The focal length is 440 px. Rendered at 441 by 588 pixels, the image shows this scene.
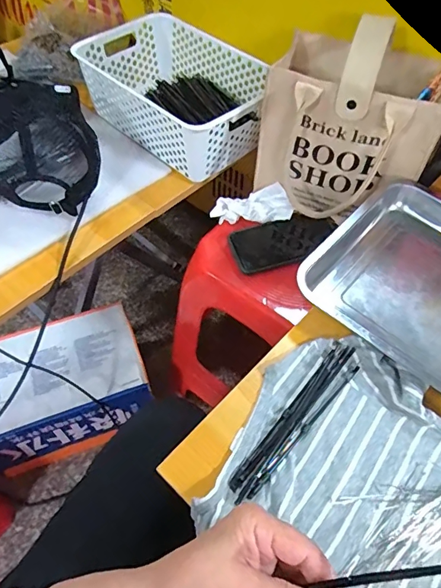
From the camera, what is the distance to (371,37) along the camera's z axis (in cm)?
51.3

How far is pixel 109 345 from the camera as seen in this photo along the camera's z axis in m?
0.871

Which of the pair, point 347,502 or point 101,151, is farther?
point 101,151

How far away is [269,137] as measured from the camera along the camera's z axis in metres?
0.628

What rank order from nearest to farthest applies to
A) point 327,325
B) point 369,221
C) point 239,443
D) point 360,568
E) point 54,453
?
point 360,568 → point 239,443 → point 327,325 → point 369,221 → point 54,453

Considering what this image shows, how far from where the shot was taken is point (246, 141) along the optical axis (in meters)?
0.695

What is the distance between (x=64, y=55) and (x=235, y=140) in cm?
36.5

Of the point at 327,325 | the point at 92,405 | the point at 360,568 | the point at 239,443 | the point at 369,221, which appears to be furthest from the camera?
the point at 92,405

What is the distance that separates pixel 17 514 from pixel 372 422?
75.6cm

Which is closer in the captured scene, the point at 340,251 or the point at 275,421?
the point at 275,421

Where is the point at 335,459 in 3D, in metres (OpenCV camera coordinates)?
(0.109, 0.156, 0.416)

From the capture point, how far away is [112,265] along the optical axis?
4.002 feet

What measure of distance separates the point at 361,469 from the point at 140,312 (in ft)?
2.647

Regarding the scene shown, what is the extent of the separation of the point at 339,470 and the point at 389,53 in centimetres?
52.2

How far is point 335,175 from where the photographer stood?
630 mm

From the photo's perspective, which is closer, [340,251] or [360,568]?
[360,568]

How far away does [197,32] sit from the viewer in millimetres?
760

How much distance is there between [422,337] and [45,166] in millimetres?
585

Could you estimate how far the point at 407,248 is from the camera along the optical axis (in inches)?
22.45

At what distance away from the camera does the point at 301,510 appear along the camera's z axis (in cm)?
38.8

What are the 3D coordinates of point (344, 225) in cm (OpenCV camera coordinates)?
(15.0, -8.3, 53.5)

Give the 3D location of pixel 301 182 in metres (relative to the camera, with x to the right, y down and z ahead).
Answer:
(0.121, -0.168, 0.662)

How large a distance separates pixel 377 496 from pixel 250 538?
16.7 centimetres
